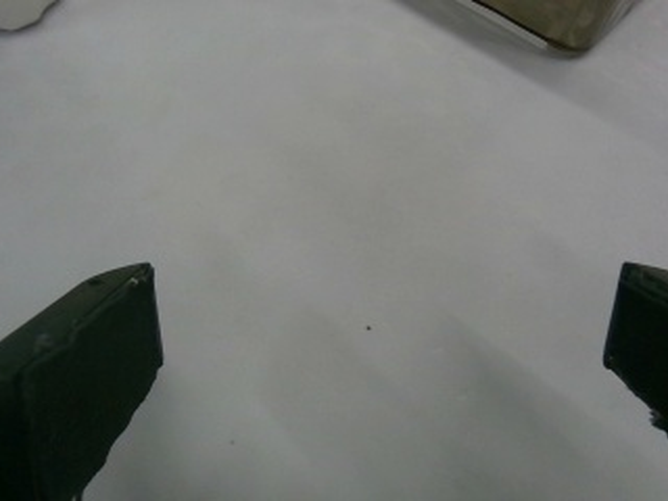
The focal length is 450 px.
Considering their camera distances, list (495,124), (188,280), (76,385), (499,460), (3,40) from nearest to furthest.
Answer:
(76,385) → (499,460) → (188,280) → (495,124) → (3,40)

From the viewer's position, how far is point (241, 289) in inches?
5.27

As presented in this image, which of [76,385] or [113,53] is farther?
[113,53]

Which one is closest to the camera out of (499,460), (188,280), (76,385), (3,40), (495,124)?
(76,385)

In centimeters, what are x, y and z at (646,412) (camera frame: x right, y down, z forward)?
(8.3, 4.3, 11.8)

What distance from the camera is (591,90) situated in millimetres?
169

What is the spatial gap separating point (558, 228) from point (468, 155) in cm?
3.8

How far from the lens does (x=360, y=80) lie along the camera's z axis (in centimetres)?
17.2

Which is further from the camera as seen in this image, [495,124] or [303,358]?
[495,124]

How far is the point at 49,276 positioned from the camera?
13.6 cm

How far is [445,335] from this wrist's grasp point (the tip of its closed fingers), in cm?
3.0

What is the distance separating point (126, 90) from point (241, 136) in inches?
1.98

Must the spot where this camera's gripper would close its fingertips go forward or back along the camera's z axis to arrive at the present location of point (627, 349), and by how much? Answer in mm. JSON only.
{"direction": "back", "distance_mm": 31}

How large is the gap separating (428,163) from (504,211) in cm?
3.0

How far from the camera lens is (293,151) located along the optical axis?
0.513ft

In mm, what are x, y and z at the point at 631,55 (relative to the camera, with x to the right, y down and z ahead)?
(119, -78, 178)

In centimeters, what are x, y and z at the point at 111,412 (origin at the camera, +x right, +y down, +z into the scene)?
(-3.6, 2.6, 7.3)

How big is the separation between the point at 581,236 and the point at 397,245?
0.059 metres

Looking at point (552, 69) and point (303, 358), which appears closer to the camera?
point (303, 358)

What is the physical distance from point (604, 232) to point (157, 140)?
152 mm

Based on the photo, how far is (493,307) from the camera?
131 millimetres

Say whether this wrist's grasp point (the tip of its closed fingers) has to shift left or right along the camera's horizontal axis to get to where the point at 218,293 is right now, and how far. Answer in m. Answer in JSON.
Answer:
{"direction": "left", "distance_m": 0.045}

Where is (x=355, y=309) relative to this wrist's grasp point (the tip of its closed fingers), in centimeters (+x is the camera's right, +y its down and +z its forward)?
(-0.4, 0.9, 1.9)

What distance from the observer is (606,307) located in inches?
5.15

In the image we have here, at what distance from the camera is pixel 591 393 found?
0.393ft

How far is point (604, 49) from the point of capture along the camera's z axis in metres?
0.180

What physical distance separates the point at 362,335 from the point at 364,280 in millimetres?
17
